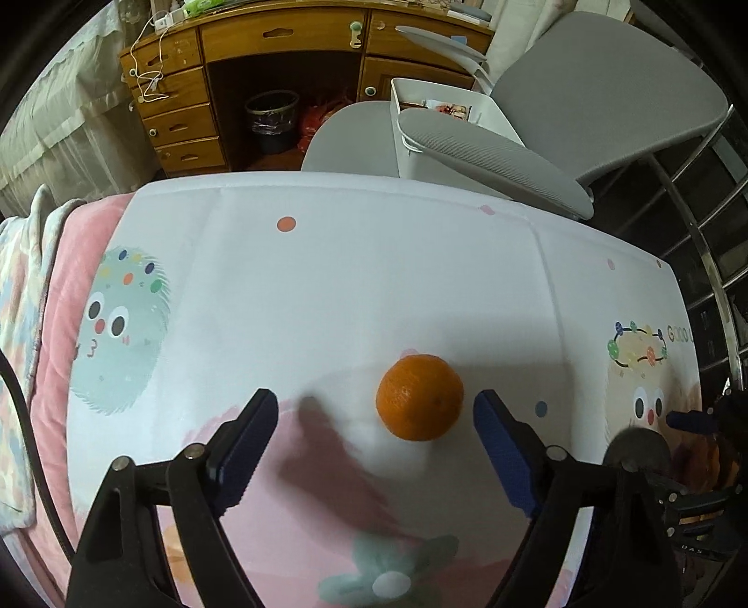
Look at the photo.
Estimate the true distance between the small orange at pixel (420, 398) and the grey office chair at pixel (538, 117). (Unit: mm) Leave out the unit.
557

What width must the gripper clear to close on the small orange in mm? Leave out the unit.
39

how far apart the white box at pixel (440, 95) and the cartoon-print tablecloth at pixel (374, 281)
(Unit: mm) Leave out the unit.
627

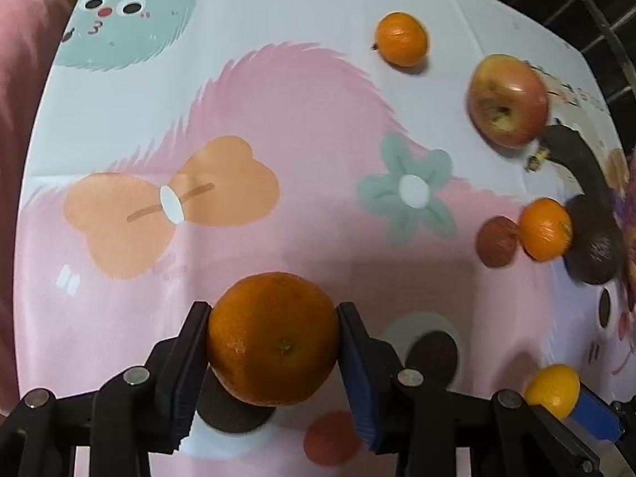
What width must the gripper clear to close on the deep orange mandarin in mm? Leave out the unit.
41

